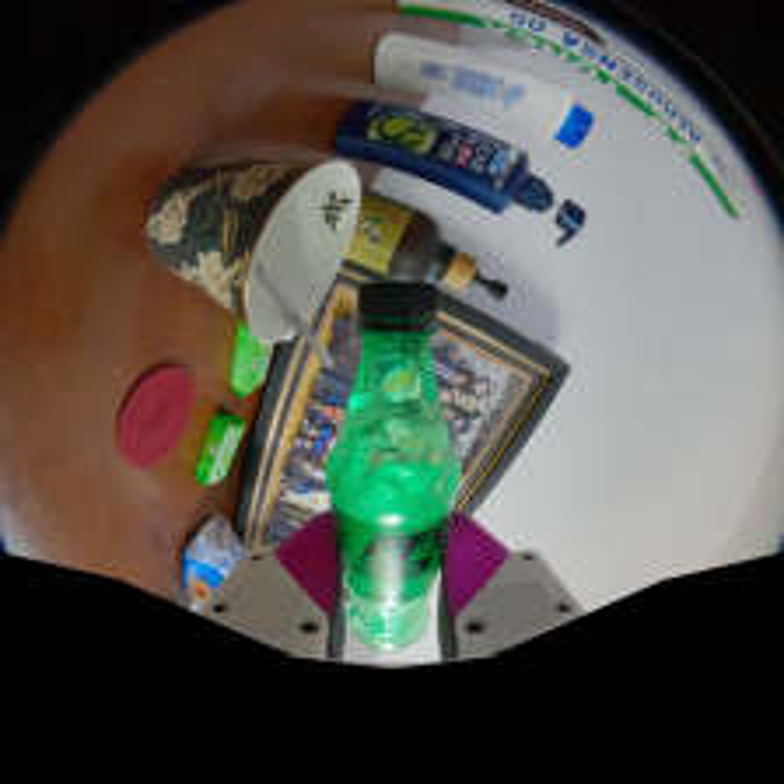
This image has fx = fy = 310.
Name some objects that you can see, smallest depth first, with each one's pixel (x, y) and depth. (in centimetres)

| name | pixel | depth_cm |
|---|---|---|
| black floral mug | [211, 222] | 9.3 |
| red round coaster | [155, 414] | 18.1 |
| dark blue pump bottle | [470, 162] | 19.5 |
| brown pump bottle | [390, 239] | 23.4 |
| small green box | [250, 358] | 27.3 |
| small green box | [225, 432] | 28.1 |
| blue and white packet | [211, 554] | 30.2 |
| framed group photo | [495, 383] | 39.0 |

